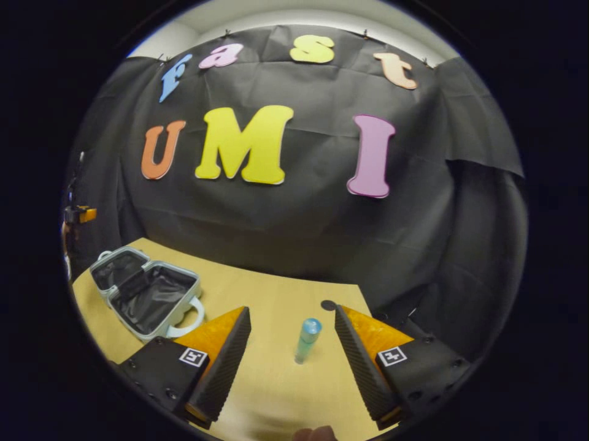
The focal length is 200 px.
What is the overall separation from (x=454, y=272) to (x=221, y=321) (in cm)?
89.6

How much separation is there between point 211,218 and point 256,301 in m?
0.386

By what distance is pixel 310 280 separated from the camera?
70.5 cm

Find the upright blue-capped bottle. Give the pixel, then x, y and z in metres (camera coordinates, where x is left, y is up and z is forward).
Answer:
[307,340], at (-0.021, -0.229, 0.266)

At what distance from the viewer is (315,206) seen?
0.628 metres

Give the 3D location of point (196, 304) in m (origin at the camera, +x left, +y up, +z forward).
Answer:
(0.259, -0.247, 0.412)

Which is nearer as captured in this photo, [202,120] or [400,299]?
[202,120]

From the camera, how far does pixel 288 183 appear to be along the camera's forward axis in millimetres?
622

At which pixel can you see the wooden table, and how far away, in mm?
[268, 294], 566 mm

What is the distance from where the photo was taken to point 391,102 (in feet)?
1.701

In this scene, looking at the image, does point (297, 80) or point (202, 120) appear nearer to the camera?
point (297, 80)

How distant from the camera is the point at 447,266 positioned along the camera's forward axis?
629 mm

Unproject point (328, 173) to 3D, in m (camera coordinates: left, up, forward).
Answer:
(-0.109, 0.173, 0.593)

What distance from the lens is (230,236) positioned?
27.21 inches

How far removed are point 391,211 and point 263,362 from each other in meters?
0.643

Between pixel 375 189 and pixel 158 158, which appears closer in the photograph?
pixel 375 189

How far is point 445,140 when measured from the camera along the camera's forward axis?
0.548m

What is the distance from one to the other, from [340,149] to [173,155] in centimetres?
68.5

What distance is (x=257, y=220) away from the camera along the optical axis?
662 mm
